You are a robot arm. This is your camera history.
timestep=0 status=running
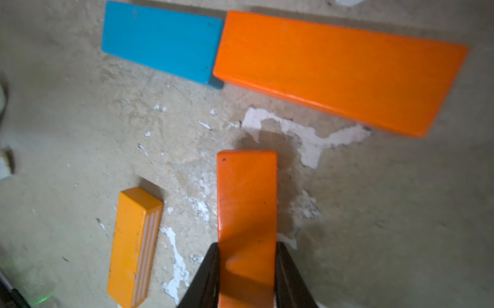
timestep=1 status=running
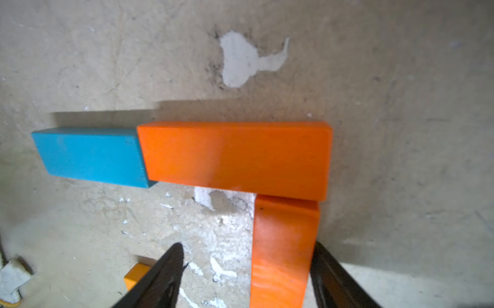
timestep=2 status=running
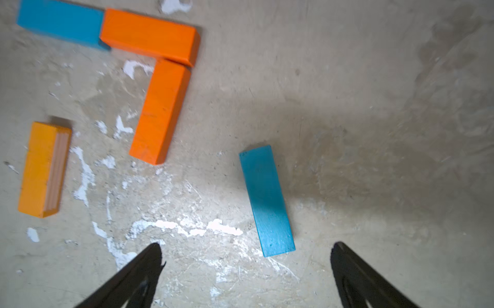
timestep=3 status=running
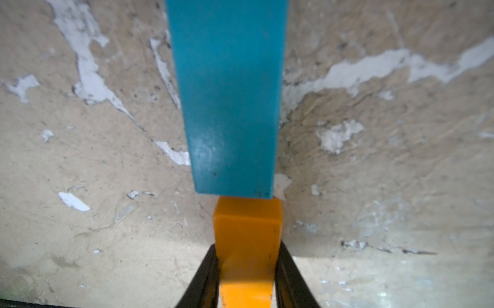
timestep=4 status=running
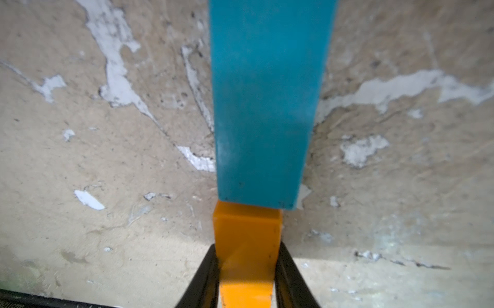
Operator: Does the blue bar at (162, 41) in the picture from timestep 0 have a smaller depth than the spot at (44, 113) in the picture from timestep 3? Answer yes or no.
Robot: no
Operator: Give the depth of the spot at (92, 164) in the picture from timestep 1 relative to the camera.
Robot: roughly 0.103m
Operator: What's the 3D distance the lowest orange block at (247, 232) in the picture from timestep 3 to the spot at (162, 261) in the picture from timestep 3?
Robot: roughly 0.079m
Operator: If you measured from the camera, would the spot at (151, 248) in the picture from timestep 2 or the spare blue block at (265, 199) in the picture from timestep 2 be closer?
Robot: the spot at (151, 248) in the picture from timestep 2
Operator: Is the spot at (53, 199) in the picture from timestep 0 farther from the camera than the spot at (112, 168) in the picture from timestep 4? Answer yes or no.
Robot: yes
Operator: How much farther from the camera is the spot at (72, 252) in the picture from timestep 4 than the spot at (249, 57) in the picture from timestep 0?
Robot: 0.052m
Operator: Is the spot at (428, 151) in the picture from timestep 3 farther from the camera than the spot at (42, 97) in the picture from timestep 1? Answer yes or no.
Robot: no
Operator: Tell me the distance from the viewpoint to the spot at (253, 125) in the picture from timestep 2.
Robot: roughly 0.168m
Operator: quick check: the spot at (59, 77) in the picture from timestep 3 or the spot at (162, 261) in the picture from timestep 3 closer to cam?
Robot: the spot at (59, 77) in the picture from timestep 3
